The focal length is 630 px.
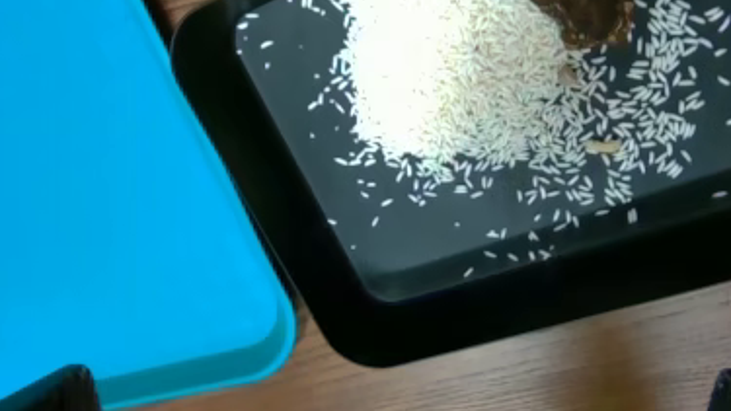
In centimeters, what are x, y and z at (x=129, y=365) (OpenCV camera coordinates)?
(-14.6, 9.9, 40.8)

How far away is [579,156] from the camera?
0.280 m

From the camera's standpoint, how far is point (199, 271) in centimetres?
36.1

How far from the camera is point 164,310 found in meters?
0.381

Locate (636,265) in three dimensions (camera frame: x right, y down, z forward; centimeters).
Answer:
(12.6, 2.8, 28.8)

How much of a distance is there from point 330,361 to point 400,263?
0.268ft

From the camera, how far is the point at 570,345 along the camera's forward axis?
32.8 centimetres

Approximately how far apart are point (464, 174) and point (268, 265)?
114 mm

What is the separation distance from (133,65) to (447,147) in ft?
0.519

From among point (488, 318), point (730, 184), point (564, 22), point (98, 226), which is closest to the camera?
point (564, 22)

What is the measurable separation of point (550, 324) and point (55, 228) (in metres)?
0.277

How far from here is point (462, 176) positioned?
0.297m

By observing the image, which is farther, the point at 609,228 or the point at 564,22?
the point at 609,228

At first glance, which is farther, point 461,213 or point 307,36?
point 461,213

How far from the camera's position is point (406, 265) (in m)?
0.329

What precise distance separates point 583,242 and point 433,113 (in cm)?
9.6

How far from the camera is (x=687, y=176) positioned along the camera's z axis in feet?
0.899

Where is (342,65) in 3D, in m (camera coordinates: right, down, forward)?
(-0.010, -0.064, 0.285)

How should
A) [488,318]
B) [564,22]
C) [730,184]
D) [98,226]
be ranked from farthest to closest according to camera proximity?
[98,226] → [488,318] → [730,184] → [564,22]

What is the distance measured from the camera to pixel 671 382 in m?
0.324

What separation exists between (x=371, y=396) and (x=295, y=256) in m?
0.114

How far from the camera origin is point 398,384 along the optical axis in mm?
366

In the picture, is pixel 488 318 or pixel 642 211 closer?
pixel 642 211
